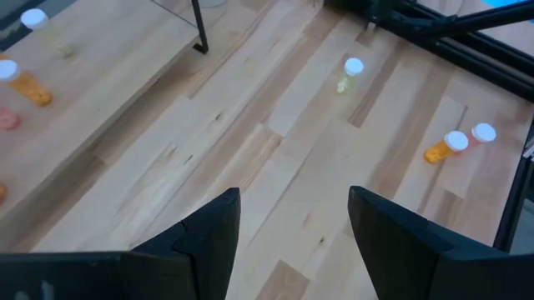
If the round white cap located at (456,141) were nudged slightly leftward in the image, would it get farther sideways from the white-capped bottle located at (347,83)?
Answer: no
If a cloth is pulled across the picture starting from the left edge, which gets covered first: the white-capped bottle located at (347,83) or the round white cap located at (456,141)?
Answer: the white-capped bottle
